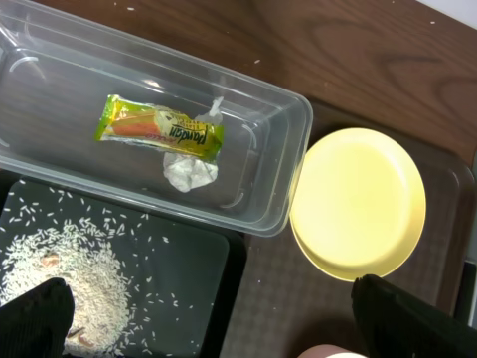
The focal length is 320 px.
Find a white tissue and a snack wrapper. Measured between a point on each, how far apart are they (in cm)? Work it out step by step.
White tissue: at (191, 173), depth ≈ 34.3 cm
Snack wrapper: at (135, 123), depth ≈ 34.0 cm
Offset in the image plane ≈ 7.8 cm
Depth offset = 34.3 - 34.0 = 0.3 cm
Straight-line distance = sqrt(offset in the image plane^2 + depth offset^2) = sqrt(7.8^2 + 0.3^2) = 7.8 cm
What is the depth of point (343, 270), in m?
0.402
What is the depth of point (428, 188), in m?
0.434
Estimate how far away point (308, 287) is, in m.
0.397
